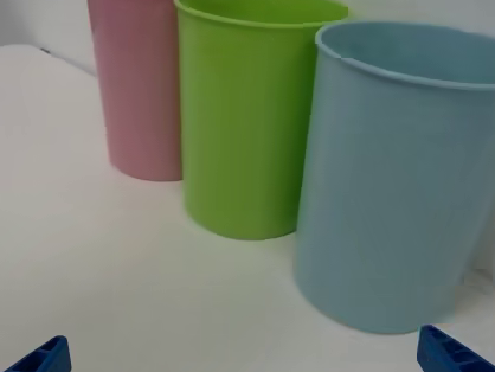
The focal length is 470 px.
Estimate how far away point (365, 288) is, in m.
0.375
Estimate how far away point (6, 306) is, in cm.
39.9
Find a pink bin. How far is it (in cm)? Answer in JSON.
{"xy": [134, 24], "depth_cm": 47.0}
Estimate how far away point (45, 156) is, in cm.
61.4
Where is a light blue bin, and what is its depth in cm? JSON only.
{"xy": [405, 155], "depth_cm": 30.4}
